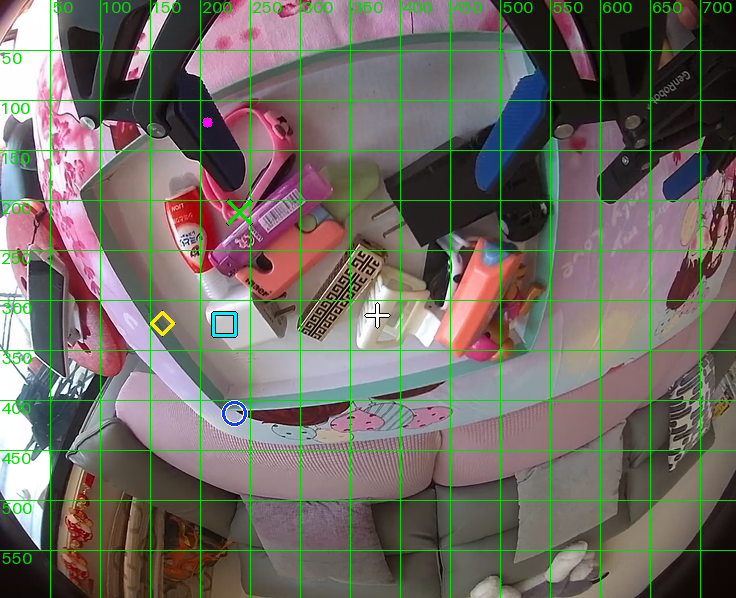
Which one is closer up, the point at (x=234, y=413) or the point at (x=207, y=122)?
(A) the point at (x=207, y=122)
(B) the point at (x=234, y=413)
(A) the point at (x=207, y=122)
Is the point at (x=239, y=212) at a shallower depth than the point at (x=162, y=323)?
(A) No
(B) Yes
(B) Yes
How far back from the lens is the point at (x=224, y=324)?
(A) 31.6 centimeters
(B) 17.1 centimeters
(B) 17.1 centimeters
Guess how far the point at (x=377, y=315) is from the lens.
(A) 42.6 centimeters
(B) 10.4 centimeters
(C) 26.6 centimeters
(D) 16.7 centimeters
(D) 16.7 centimeters
